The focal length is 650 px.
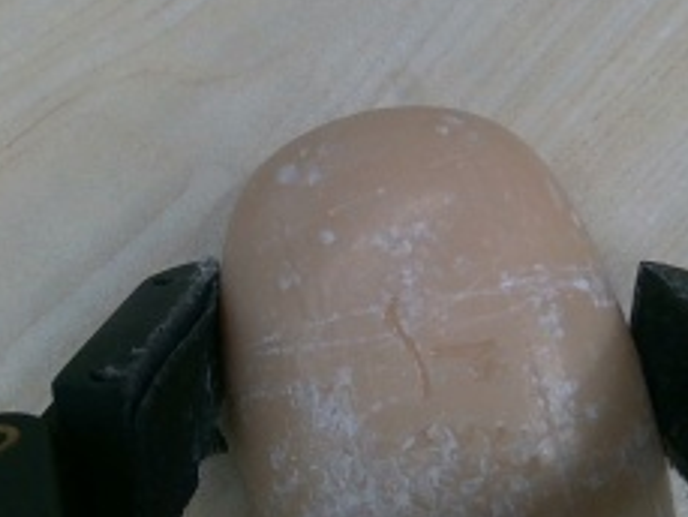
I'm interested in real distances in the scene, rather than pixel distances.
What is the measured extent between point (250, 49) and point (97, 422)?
83 mm

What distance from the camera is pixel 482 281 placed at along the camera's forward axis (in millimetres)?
78

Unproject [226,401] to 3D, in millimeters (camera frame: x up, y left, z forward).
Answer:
(-19, 15, 87)

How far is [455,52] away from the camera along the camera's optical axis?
123mm

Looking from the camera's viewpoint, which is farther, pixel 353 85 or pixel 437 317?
pixel 353 85

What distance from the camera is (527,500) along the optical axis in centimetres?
7.0

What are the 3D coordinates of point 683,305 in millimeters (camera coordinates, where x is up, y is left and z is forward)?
(-6, -43, 80)

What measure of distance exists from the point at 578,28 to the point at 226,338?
0.090 m

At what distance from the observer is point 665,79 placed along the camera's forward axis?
121 mm

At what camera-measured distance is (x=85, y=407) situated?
0.065 m

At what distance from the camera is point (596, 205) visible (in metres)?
0.115

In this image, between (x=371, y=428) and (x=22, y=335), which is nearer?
(x=371, y=428)

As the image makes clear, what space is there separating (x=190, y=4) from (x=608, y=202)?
8.8cm

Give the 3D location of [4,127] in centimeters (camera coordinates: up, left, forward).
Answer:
(2.4, 6.3, 12.3)

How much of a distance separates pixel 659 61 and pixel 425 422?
90 mm

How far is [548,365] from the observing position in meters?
0.075

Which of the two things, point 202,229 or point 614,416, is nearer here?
point 614,416

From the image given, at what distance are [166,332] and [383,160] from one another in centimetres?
3.4

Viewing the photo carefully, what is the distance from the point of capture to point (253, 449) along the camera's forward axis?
0.258ft

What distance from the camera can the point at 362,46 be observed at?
12.4 cm
